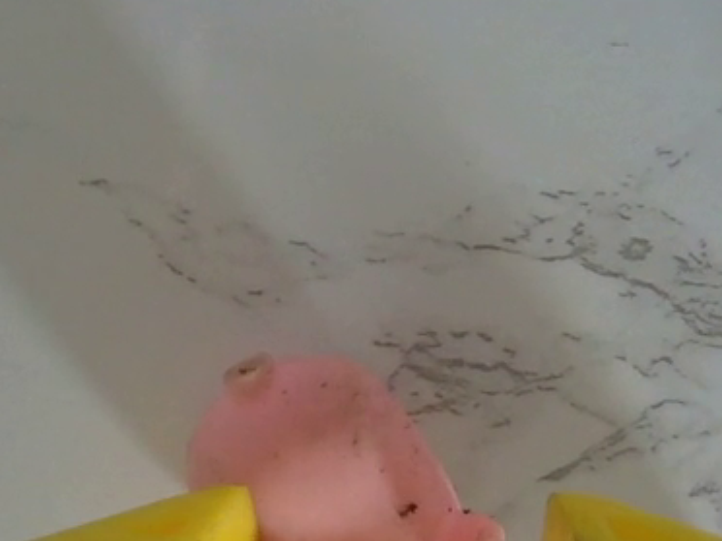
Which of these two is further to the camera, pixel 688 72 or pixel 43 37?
pixel 688 72

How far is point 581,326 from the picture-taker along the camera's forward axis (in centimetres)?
12.4

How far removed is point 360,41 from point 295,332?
0.045 meters

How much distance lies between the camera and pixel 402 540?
3.73 inches

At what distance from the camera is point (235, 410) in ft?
0.343

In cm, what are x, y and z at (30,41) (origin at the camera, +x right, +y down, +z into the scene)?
(-4.6, -3.2, 10.7)

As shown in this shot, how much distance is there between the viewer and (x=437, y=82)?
119 mm

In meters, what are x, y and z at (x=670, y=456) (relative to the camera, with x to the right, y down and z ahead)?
(0.053, 0.032, 0.127)

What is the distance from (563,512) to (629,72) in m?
0.077

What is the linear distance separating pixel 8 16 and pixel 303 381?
0.064 meters

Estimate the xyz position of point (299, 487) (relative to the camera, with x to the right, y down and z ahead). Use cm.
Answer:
(-0.8, 2.8, 9.7)

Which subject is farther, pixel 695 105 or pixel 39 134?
pixel 695 105

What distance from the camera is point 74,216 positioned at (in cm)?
10.8

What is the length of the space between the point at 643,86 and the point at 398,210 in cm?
4.8

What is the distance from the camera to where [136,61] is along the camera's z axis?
110mm

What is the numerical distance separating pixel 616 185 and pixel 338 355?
54mm

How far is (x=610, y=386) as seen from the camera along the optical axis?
125mm

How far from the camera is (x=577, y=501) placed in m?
0.085

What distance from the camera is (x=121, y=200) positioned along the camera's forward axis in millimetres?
109
